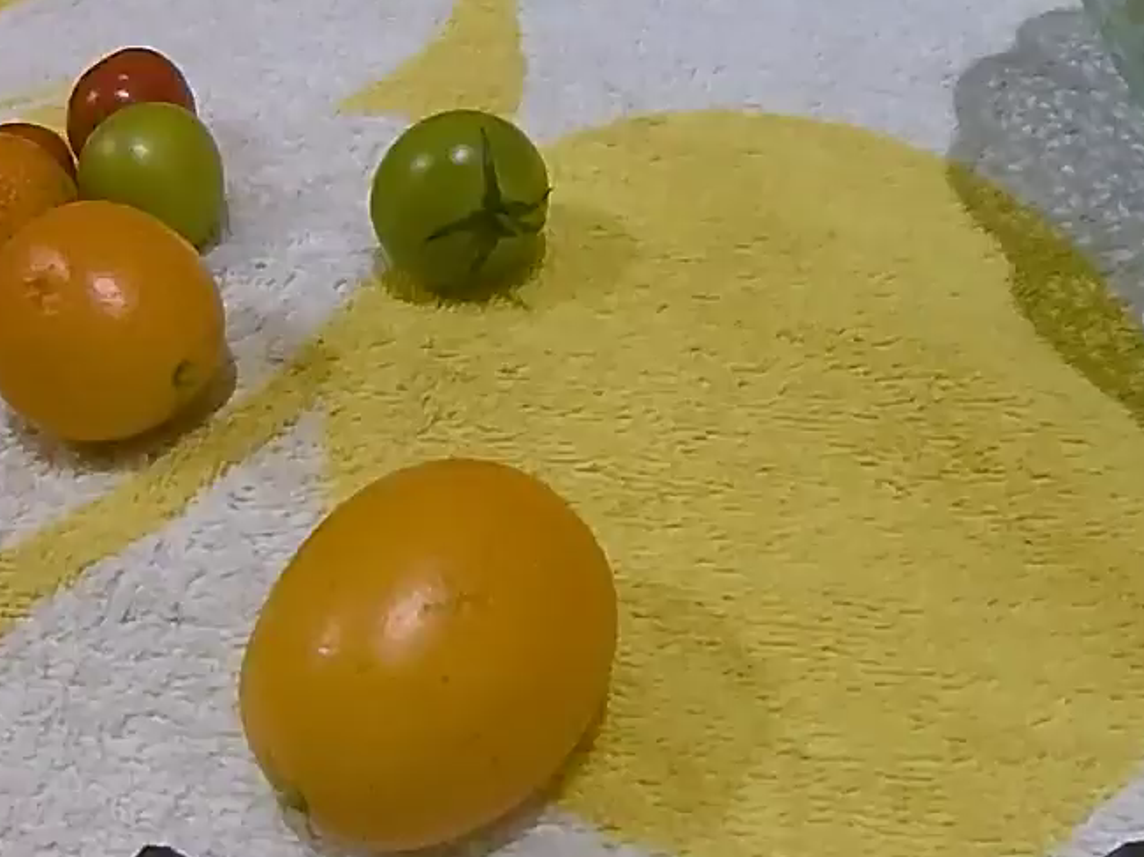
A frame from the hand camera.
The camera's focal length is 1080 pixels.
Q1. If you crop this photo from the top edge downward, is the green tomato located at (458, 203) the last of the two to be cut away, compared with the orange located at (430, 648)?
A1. no

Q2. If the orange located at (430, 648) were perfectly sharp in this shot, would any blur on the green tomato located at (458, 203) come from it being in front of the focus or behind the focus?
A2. behind the focus

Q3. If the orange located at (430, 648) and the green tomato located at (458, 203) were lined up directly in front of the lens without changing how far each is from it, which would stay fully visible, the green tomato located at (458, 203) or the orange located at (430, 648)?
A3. the orange

